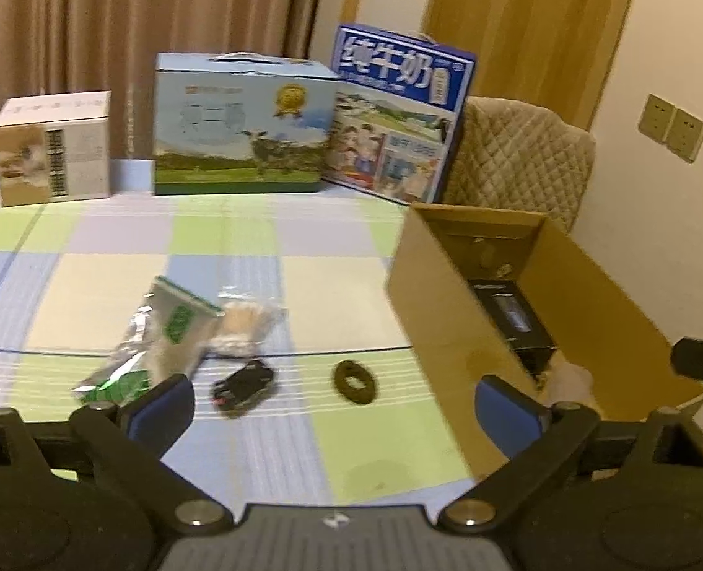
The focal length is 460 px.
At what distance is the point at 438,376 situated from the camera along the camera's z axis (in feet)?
1.512

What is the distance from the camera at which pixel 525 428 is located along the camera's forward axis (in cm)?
10.7

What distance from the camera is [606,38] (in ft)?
2.723

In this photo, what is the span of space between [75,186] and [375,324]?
1.577 feet

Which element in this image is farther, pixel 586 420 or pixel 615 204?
pixel 615 204

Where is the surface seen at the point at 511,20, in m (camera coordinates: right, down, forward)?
(0.318, -0.511, 0.757)

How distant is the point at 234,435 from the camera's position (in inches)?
15.20

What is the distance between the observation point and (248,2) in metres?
1.295

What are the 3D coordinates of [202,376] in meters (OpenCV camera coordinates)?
(-0.144, 0.090, 0.430)

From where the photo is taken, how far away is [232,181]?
697 mm

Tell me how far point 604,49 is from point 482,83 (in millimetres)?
352

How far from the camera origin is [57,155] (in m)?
0.548

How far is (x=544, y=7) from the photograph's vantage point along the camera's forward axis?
29.67 inches

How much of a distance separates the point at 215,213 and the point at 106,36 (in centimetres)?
109.4

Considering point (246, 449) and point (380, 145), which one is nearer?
point (246, 449)

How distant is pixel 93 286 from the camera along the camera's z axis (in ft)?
1.590

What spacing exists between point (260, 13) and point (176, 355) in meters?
1.324

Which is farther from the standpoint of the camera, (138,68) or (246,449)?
(138,68)

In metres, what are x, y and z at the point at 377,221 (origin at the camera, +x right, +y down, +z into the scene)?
(0.042, -0.103, 0.742)

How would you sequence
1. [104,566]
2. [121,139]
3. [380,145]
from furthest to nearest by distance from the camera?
1. [121,139]
2. [380,145]
3. [104,566]

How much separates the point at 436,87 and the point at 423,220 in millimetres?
275

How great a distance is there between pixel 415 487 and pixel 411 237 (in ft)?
0.879

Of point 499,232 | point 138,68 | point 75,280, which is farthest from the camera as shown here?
point 138,68
